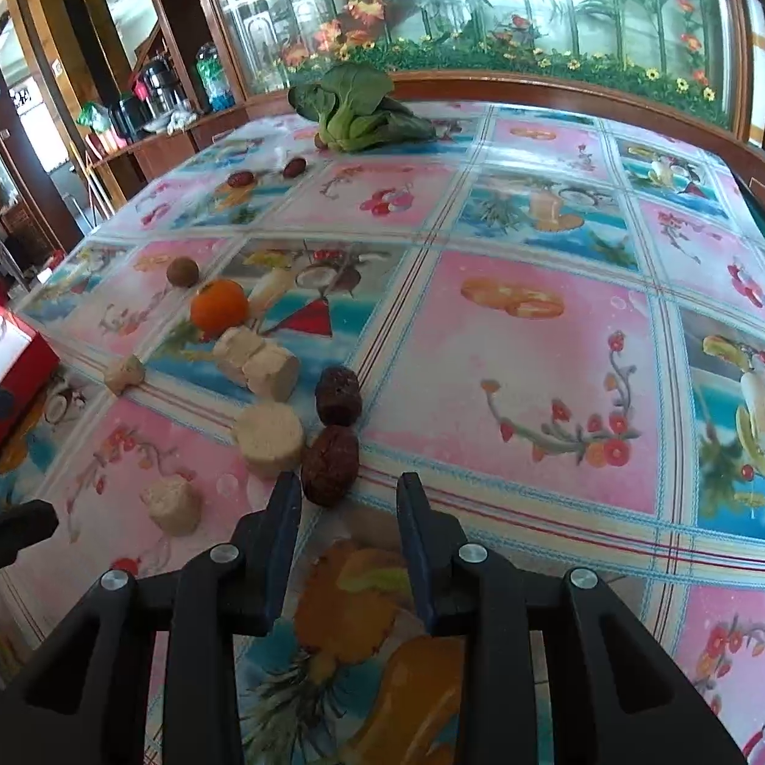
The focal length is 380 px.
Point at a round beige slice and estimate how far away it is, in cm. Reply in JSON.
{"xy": [269, 436], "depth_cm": 13.7}
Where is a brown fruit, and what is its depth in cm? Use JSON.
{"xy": [296, 167], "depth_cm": 33.0}
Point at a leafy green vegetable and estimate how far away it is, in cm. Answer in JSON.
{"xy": [351, 106], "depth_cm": 30.7}
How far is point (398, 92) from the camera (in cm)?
90.4
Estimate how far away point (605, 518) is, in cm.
10.4
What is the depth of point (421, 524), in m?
0.091
